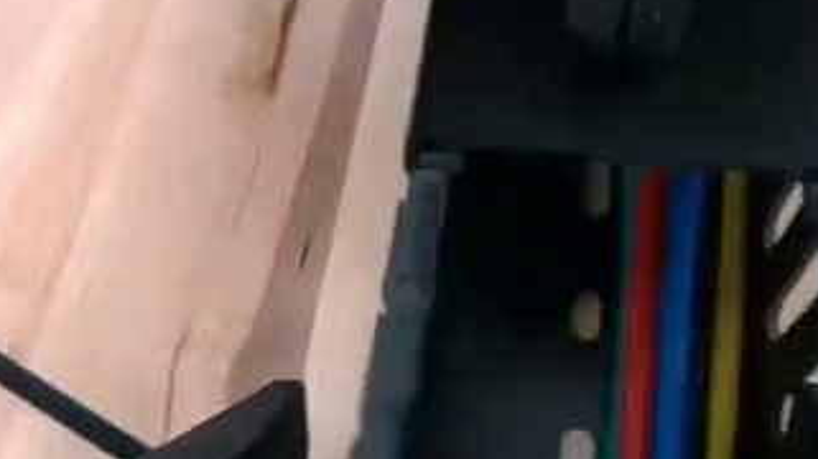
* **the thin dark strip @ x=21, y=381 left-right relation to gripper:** left
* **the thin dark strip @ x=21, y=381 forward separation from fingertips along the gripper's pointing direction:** 3.0 cm
